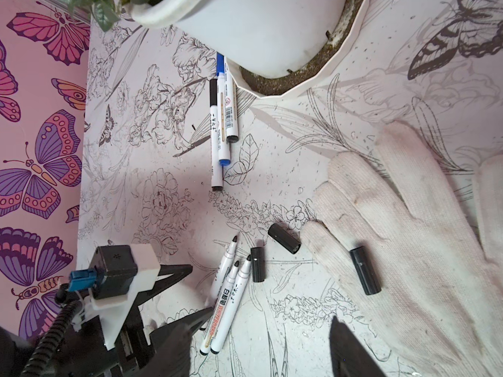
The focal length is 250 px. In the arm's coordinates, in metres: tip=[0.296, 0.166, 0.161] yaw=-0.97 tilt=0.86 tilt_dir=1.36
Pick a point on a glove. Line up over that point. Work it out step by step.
Glove: pixel (450, 267)
Spot straight below the gripper: (362, 279)
Offset right in the picture: about 0.057 m
Offset up in the picture: about 0.012 m
Picture right, in the arm's axes = (cos(yaw), sin(yaw)) = (cos(-0.97), sin(-0.97)) = (0.565, -0.825)
Picture up, in the arm's axes = (-sin(yaw), cos(yaw)) = (0.825, 0.565)
Move = offset right * picture right + offset up * picture up = 0.057 * (0.565, -0.825) + 0.012 * (0.825, 0.565) = (0.042, -0.040) m
Target = tip + move = (0.296, 0.166) + (0.042, -0.040) = (0.338, 0.126) m
Distance to move = sqrt(0.042^2 + (-0.040)^2) = 0.058 m
Already lined up (within 0.02 m)? 0.058 >= 0.02, so no
